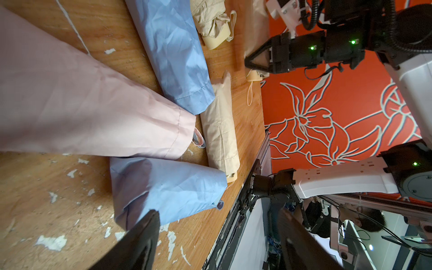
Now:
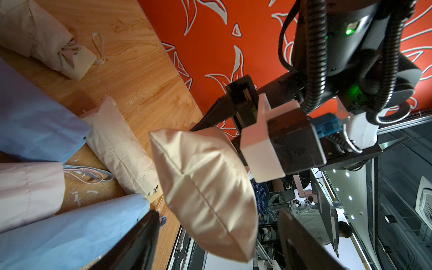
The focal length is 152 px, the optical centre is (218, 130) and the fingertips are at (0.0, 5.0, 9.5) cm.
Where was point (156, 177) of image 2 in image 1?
[237, 164]
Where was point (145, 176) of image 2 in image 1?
[232, 158]
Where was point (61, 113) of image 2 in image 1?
[205, 74]
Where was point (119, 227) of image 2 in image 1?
[211, 196]
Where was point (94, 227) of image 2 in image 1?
[202, 186]
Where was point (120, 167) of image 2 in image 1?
[218, 140]
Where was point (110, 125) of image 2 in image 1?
[226, 99]
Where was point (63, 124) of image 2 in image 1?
[205, 84]
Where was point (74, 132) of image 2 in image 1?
[209, 95]
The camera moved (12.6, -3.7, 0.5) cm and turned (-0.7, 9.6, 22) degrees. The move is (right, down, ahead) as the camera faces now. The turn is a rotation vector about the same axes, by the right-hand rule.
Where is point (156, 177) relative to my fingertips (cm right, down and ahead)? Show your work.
Match in image 1: (237, 164)
Lens distortion: small
With the camera's turn undone = (237, 164) rotated by (0.7, -9.6, -22) degrees = (223, 157)
Disparity in x = 223 - 156 = 67 px
Pixels from centre = 223 - 218 = 5 px
Depth = (focal length × move right - pixels from centre × move ahead) / disparity = (152 × 12.6 - 5 × 0.5) / 67 = (1915.2 - 2.5) / 67 = 1912.7 / 67 = 28.5 cm
Right of the camera ≈ -11.7 cm
Down from the camera ≈ 8.3 cm
From the fingertips = (right, down, depth) - fingertips = (-11.7, 8.3, 28.5) - (0.0, 5.0, 9.5) = (-11.7, 3.3, 19.0) cm
Is that point where the fingertips would close? no
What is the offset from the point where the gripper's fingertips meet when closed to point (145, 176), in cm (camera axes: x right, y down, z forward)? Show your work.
Match in image 1: (232, 158)
Lens distortion: small
With the camera's turn undone = (232, 158) rotated by (0.7, -9.6, -22) degrees = (216, 154)
Disparity in x = 216 - 145 = 71 px
Pixels from centre = 216 - 218 = -2 px
Depth = (focal length × move right - pixels from centre × move ahead) / disparity = (152 × 12.6 - (-2) × 0.5) / 71 = (1915.2 - (-1)) / 71 = 1916.2 / 71 = 27.0 cm
Right of the camera ≈ -13.0 cm
Down from the camera ≈ 7.7 cm
From the fingertips = (right, down, depth) - fingertips = (-13.0, 7.7, 27.0) - (0.0, 5.0, 9.5) = (-13.0, 2.7, 17.5) cm
Is that point where the fingertips would close? no
